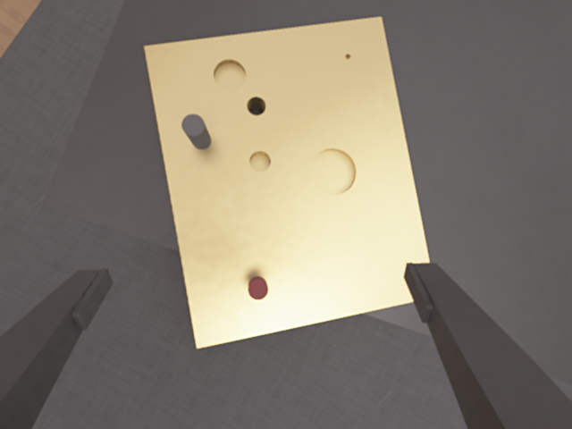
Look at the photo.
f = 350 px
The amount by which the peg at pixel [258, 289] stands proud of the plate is 0.015 meters.
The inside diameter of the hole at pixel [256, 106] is 0.014 meters.
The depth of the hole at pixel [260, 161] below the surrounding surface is 0.015 meters.
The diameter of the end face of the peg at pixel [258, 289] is 0.014 meters.
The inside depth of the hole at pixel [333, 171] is 0.007 meters.
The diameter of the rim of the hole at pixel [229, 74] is 0.023 meters.
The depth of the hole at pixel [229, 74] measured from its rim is 0.007 meters.
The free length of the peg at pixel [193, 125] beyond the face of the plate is 0.036 meters.
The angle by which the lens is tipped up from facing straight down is 6°.
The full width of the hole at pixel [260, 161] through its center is 0.015 meters.
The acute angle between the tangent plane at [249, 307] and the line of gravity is 90°.
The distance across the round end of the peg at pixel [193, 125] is 0.014 meters.
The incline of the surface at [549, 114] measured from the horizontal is 0°.
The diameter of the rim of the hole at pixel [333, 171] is 0.035 meters.
